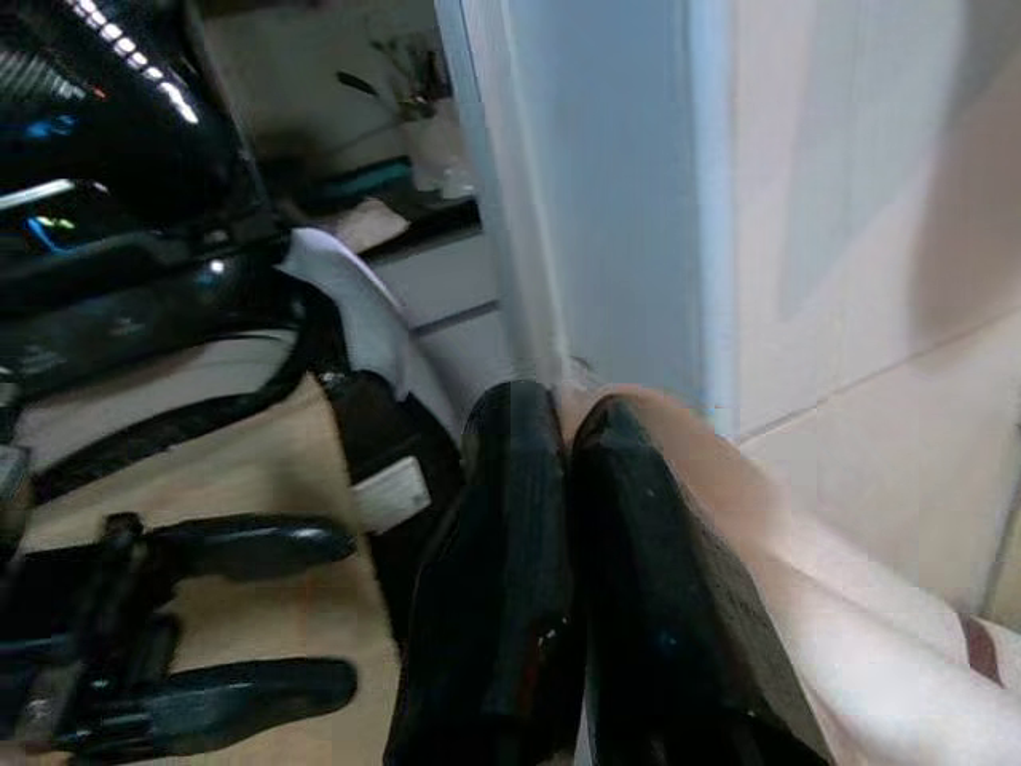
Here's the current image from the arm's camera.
**Question:** Is the white label at pixel <391, 495> small enough across to fit a 3 centimetres opening?
**Answer:** Nope.

**Question:** How far does the white label at pixel <391, 495> lie from the point of view of this shot, in cm? Round it. Just the number.
**Answer:** 48

